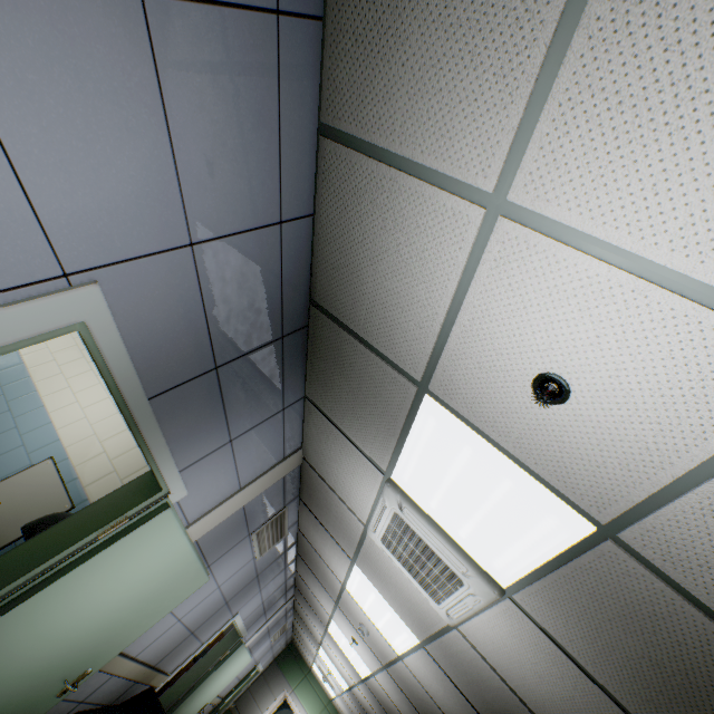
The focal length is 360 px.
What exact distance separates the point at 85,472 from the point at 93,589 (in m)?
1.14

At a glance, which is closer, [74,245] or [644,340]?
[644,340]

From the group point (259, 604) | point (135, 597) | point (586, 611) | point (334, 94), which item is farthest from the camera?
point (259, 604)

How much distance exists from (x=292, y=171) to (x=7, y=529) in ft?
11.2

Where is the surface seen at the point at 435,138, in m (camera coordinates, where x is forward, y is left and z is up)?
(1.32, -0.29, 0.81)

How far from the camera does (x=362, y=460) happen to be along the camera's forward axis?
2828 mm

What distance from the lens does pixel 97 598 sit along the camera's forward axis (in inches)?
96.6

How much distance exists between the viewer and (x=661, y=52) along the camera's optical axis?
85 centimetres

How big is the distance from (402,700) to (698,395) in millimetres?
6133

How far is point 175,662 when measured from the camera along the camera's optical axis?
15.9ft

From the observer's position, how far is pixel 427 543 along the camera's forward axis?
2.52 meters

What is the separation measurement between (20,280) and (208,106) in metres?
0.93

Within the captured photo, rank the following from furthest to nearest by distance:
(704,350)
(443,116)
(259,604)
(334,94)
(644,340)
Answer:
1. (259,604)
2. (334,94)
3. (443,116)
4. (644,340)
5. (704,350)

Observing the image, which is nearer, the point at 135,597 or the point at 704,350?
the point at 704,350

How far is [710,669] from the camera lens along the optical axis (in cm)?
143

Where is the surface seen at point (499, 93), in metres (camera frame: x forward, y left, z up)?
(1.12, -0.45, 0.83)

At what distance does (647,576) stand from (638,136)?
1.62 m

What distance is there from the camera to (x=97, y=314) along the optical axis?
4.86 feet

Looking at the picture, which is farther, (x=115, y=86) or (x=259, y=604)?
(x=259, y=604)

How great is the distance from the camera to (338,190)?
1.79 meters

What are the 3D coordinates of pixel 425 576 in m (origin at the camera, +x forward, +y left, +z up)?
(2.75, -0.53, -1.69)

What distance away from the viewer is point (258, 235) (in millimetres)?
1851

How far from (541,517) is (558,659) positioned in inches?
43.8
